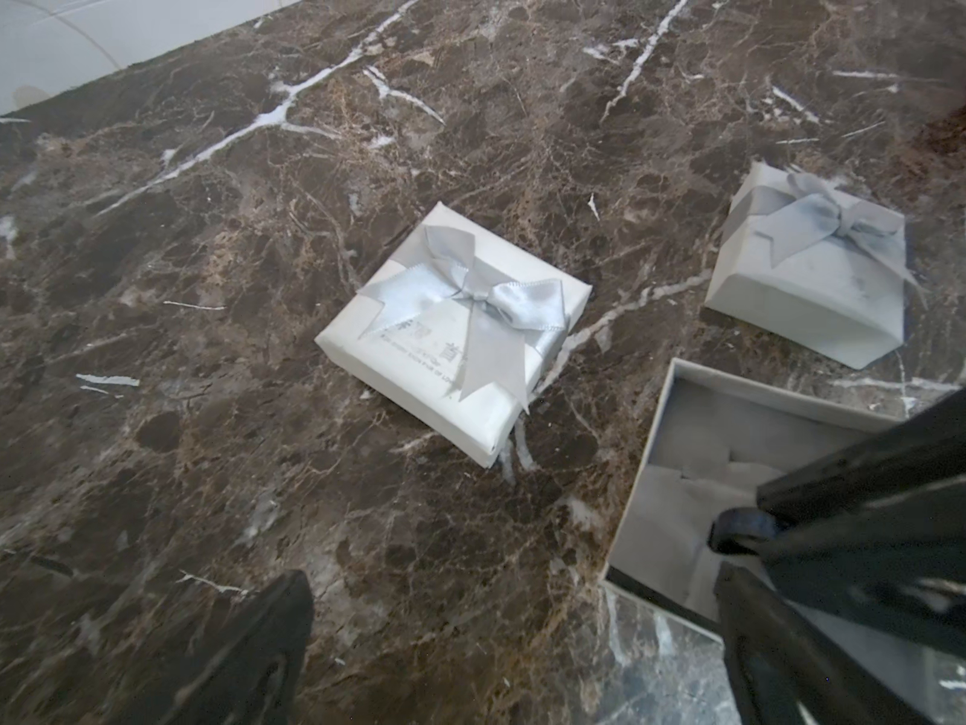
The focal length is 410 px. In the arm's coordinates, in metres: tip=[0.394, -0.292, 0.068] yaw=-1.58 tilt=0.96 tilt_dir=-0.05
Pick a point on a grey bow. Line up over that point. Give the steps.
Grey bow: at (512, 308)
Where the gripper would land: (504, 590)
Gap right in the image ≈ 0.001 m
Gap up in the image ≈ 0.083 m
Image right, in the arm's axes = (cos(yaw), sin(yaw)) = (cos(-1.58), sin(-1.58)) = (-0.009, -1.000)
Image up, in the arm's axes = (-sin(yaw), cos(yaw)) = (1.000, -0.009)
Move = gap right × image right + gap up × image up = 0.001 × (-0.009, -1.000) + 0.083 × (1.000, -0.009) = (0.083, -0.002) m
Goal = tip + move = (0.394, -0.292) + (0.083, -0.002) = (0.477, -0.294) m
Distance to move = √(0.083² + (-0.002)²) = 0.083 m
Already lined up (within 0.02 m)? 0.083 ≥ 0.02, so no
